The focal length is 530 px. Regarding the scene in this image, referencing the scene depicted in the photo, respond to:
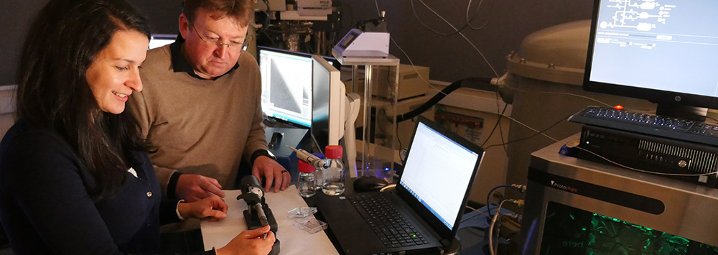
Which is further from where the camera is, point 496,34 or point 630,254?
point 496,34

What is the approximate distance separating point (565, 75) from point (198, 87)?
113cm

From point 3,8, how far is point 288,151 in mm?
1574

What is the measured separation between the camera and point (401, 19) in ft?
10.7

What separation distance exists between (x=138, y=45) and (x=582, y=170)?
3.12ft

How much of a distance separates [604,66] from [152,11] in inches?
101

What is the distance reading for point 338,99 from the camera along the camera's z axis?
146 centimetres

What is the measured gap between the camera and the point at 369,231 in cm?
123

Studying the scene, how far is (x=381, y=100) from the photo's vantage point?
5.76 feet

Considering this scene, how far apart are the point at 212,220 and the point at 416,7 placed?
2219 millimetres

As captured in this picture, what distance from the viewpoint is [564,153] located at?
3.99 ft

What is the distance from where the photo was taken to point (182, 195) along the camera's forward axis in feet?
4.77

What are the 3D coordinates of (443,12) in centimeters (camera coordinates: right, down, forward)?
(49, -66, 305)

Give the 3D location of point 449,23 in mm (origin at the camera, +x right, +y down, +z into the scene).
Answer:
(522, -599, 3033)

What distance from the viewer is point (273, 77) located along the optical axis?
240 cm

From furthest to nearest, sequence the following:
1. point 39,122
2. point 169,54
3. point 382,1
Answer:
point 382,1 → point 169,54 → point 39,122

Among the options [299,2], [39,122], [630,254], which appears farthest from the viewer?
[299,2]

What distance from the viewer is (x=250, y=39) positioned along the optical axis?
254 centimetres

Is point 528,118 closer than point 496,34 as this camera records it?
Yes

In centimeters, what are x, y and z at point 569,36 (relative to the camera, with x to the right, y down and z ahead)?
(68, -29, 171)

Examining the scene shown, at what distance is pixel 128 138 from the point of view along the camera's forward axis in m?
1.20

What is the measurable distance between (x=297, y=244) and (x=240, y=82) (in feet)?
2.31

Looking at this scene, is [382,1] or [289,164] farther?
[382,1]
